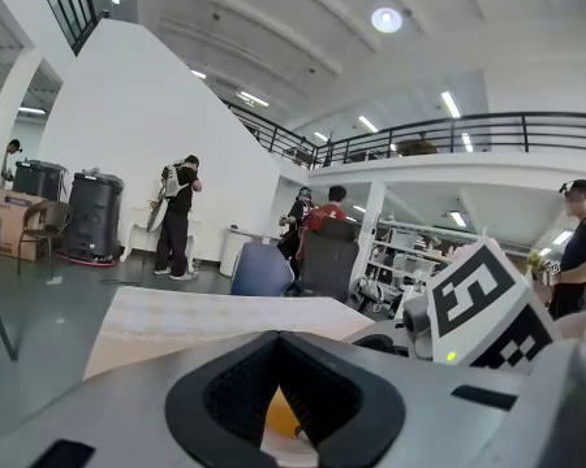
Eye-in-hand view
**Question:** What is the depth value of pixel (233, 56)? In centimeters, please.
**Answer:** 466.2 centimeters

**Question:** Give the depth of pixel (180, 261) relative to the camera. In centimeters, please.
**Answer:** 211.4 centimeters

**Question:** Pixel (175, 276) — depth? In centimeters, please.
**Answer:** 208.3 centimeters

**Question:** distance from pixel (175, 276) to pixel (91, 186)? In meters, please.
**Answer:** 1.377 meters

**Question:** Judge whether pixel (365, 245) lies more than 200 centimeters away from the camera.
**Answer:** yes

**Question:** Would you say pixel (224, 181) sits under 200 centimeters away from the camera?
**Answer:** no

